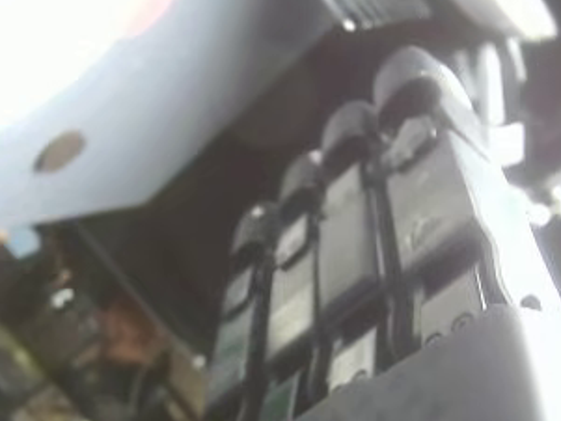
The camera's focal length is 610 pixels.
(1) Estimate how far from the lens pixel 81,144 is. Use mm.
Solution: 537
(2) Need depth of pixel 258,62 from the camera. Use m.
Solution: 0.725
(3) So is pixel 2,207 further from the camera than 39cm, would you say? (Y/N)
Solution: Y.
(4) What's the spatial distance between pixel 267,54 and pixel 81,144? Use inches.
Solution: 10.7
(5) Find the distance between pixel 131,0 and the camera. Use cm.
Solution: 35.2
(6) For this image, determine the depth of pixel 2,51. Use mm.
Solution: 316
